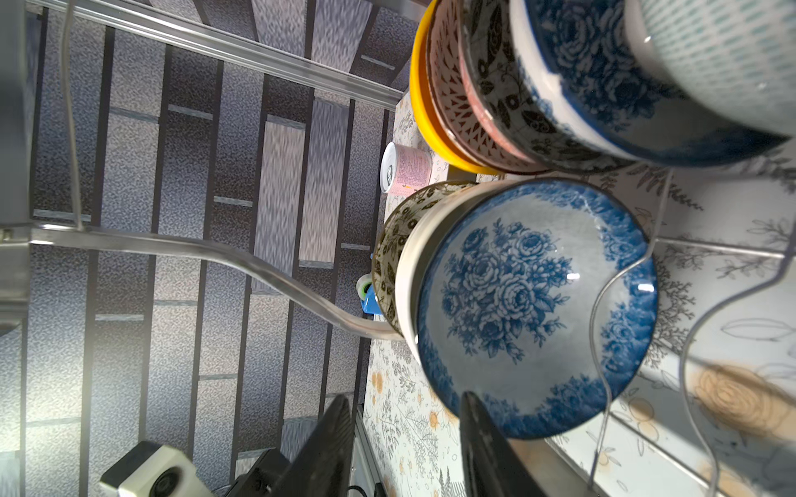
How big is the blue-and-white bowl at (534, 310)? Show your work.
True size: about 11.9 cm
Edge pixels: (518, 179), (536, 439)
Size in the image = sqrt((536 - 518)^2 + (439 - 179)^2) = 261 px
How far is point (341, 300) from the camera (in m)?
0.696
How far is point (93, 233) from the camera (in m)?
0.172
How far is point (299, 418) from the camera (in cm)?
67.9
